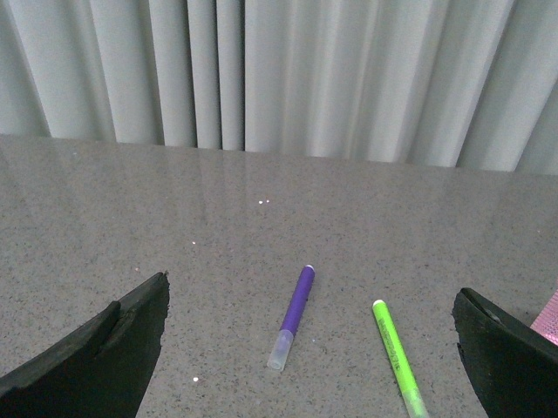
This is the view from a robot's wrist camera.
Query: Is the spot at pixel 64,64 more than 30 cm from where the picture was taken?
Result: yep
Query: how far between the spot at pixel 241,67 and the purple pen near 294,316
(Unit: cm)
Result: about 47.1 cm
Query: closer one? the purple pen near 294,316 / the spot at pixel 248,261
Result: the purple pen near 294,316
Query: Could you figure out which of the spot at pixel 200,193 and the spot at pixel 179,290 is farther away?
Result: the spot at pixel 200,193
Query: Need to know if the spot at pixel 387,341 is further from the camera than the spot at pixel 171,49.
Result: nope
